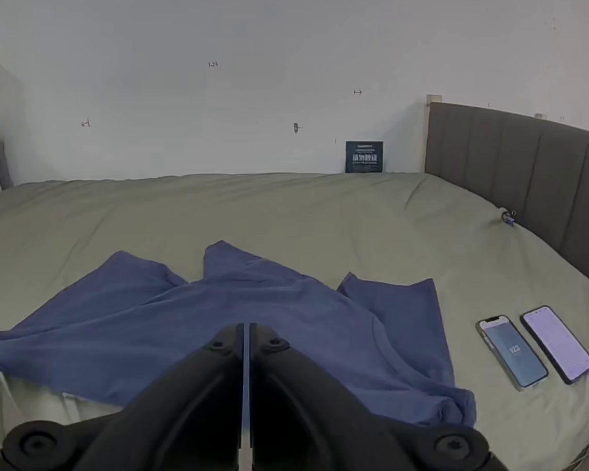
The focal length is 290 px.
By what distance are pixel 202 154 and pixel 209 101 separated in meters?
0.235

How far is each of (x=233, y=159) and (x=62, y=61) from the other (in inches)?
38.76

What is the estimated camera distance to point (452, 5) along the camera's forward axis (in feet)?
3.250

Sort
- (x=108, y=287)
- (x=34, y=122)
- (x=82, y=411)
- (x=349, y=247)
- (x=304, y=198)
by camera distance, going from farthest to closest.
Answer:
(x=34, y=122) > (x=304, y=198) > (x=349, y=247) > (x=108, y=287) > (x=82, y=411)

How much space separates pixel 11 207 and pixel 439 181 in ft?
5.395

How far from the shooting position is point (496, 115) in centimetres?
72.5

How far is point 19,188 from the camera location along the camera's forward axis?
3.077 ft

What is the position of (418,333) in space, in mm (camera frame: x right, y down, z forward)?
(188, 148, 408)

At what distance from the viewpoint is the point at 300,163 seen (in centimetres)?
127.7

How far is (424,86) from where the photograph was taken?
116.5 centimetres

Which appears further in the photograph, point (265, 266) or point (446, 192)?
point (446, 192)

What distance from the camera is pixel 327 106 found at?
117.5 cm

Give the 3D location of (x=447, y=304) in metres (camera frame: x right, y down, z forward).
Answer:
(0.267, 0.123, 0.468)

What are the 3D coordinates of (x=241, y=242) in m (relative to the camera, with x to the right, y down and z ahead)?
(-0.116, 0.017, 0.640)

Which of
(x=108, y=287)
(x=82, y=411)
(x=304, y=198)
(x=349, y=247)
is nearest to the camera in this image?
(x=82, y=411)

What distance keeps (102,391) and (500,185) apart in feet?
3.338

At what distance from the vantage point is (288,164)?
1.271m

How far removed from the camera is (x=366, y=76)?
3.702 ft

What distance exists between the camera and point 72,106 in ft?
3.343

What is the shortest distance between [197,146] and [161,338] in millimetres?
1001

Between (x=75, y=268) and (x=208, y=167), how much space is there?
2.730 feet

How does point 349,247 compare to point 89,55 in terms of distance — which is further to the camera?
point 89,55

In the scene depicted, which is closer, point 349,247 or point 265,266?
point 265,266
